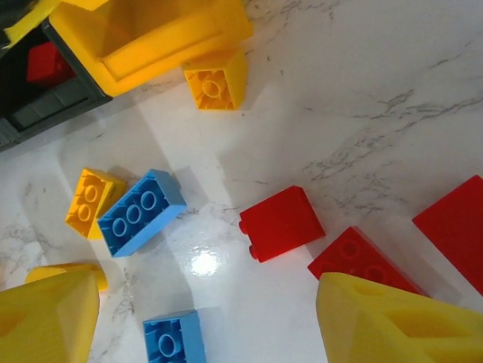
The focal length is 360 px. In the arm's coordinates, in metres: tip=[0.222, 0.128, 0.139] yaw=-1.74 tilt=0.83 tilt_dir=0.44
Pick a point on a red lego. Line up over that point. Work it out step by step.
Red lego: at (282, 222)
Where the gripper would land: (319, 262)
Gap right in the picture ≈ -0.020 m
Gap up in the picture ≈ 0.021 m
Picture right, in the arm's axes = (cos(yaw), sin(yaw)) = (cos(-1.74), sin(-1.74)) = (-0.168, -0.986)
Picture up, in the arm's axes = (-sin(yaw), cos(yaw)) = (0.986, -0.168)
Move = gap right × picture right + gap up × picture up = -0.020 × (-0.168, -0.986) + 0.021 × (0.986, -0.168) = (0.024, 0.016) m
Target = tip + move = (0.222, 0.128) + (0.024, 0.016) = (0.246, 0.144) m
Length of the move = √(0.024² + 0.016²) = 0.029 m
Lined up before moving (within 0.02 m)? 0.029 ≥ 0.02, so no
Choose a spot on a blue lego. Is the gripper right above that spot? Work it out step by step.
Blue lego: at (153, 204)
Where the gripper would land: (319, 262)
Gap right in the picture ≈ -0.116 m
Gap up in the picture ≈ 0.035 m
Picture right, in the arm's axes = (cos(yaw), sin(yaw)) = (cos(-1.74), sin(-1.74)) = (-0.168, -0.986)
Picture up, in the arm's axes = (-sin(yaw), cos(yaw)) = (0.986, -0.168)
Move = gap right × picture right + gap up × picture up = -0.116 × (-0.168, -0.986) + 0.035 × (0.986, -0.168) = (0.054, 0.108) m
Target = tip + move = (0.222, 0.128) + (0.054, 0.108) = (0.276, 0.236) m
Length of the move = √(0.054² + 0.108²) = 0.121 m
Lined up (within 0.02 m)? 0.121 ≥ 0.02, so no
